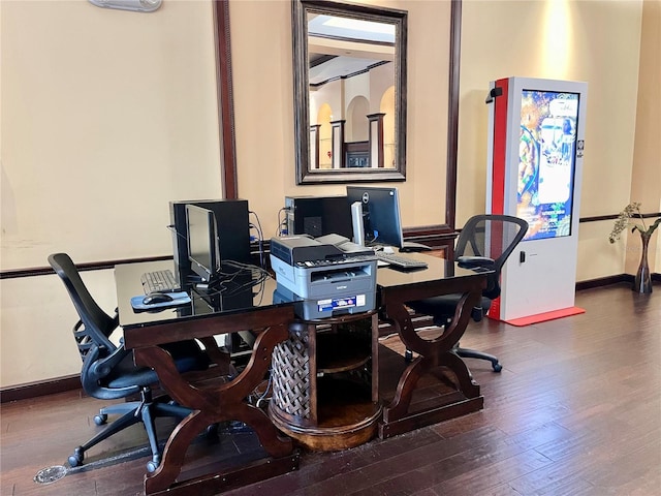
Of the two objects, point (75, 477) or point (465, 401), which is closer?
point (75, 477)

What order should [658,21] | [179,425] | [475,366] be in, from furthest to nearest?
1. [658,21]
2. [475,366]
3. [179,425]

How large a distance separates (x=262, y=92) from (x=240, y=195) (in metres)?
0.74

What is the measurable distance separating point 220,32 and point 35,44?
1072 mm

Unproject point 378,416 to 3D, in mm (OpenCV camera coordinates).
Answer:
(247, 869, 2512)

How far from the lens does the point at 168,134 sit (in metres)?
3.17

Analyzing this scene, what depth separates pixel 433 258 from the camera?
3.01 m

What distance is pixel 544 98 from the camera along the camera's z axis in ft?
13.8

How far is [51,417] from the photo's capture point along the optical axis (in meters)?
2.78

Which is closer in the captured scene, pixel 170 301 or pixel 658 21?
pixel 170 301

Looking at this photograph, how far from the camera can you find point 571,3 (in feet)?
15.3

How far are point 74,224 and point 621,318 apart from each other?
4.44m

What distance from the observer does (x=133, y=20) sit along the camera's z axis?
300 cm

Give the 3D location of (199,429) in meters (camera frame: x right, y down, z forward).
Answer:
(-0.56, 0.78, 2.09)

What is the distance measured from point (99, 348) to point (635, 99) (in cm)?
573

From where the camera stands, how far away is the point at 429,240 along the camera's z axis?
4.16 metres

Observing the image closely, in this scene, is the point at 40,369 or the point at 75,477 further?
the point at 40,369

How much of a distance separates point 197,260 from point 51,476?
120 cm

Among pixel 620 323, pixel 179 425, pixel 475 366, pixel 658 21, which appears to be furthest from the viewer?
pixel 658 21

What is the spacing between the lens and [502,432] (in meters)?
2.54

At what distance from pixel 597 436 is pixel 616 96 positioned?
13.3 ft

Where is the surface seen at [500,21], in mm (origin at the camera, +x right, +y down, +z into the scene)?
(1487, -1985, 4273)

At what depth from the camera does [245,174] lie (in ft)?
11.2
